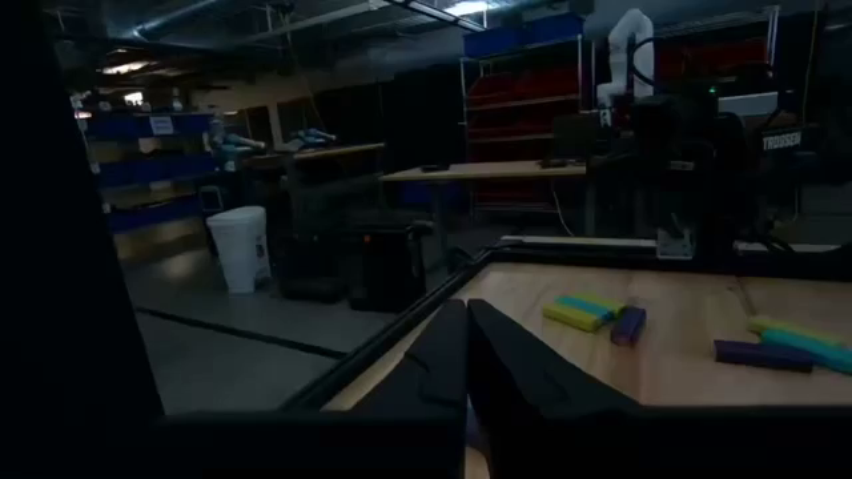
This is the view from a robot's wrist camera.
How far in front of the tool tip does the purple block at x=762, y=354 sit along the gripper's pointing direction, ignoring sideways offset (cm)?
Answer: 25.8
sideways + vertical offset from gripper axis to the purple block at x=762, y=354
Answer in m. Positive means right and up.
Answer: (0.314, -0.188)
